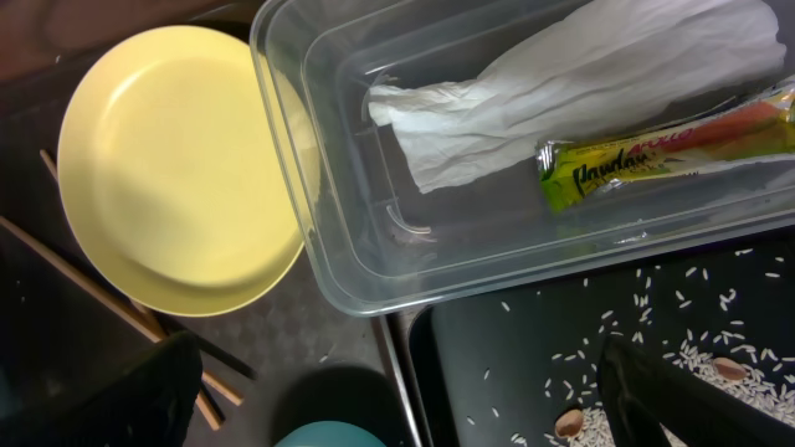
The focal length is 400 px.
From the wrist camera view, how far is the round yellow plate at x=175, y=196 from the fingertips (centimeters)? 24.5
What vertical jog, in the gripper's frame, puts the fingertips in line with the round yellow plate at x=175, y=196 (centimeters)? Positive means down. 2.9
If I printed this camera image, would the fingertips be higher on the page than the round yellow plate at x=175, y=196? no
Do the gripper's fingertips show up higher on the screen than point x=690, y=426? yes
